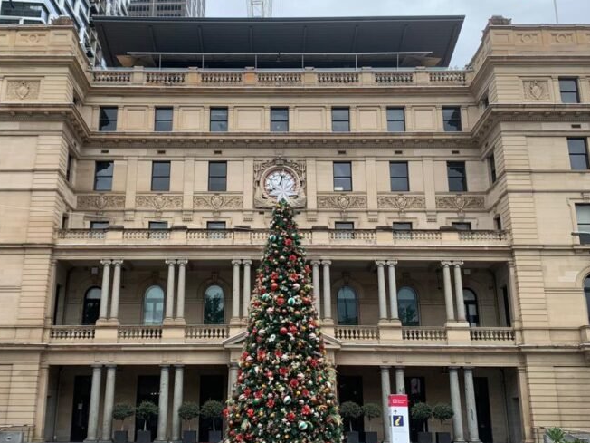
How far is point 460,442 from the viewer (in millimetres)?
33800

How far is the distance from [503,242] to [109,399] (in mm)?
22578

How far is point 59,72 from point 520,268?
28.1m

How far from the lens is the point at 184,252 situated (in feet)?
118

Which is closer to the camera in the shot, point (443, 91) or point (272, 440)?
point (272, 440)

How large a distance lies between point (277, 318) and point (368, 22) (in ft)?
105

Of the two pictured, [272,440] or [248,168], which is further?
[248,168]

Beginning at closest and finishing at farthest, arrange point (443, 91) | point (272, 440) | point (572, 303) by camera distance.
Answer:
point (272, 440)
point (572, 303)
point (443, 91)

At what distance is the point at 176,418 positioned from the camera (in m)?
33.6

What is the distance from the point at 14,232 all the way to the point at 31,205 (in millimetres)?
1729

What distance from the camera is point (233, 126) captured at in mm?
41183

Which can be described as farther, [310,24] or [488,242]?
[310,24]

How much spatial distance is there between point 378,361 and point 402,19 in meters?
24.0

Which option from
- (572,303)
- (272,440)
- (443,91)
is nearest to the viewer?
(272,440)

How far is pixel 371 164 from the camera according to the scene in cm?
4062

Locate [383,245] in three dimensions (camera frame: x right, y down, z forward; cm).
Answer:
(479, 126, 3634)

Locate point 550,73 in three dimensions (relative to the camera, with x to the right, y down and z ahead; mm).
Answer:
(14777, -8572, 38688)

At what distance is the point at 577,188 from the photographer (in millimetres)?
37243

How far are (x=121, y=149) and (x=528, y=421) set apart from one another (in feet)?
90.1

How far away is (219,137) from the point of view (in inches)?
1578

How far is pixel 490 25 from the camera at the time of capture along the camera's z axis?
39.6 m

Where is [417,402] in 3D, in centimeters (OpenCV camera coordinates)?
(663, 981, 3665)

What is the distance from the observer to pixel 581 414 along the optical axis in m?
34.1
